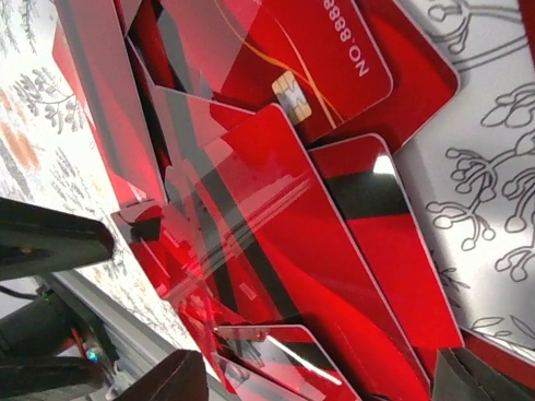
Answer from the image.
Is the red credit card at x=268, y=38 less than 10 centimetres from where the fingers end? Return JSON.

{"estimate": true}

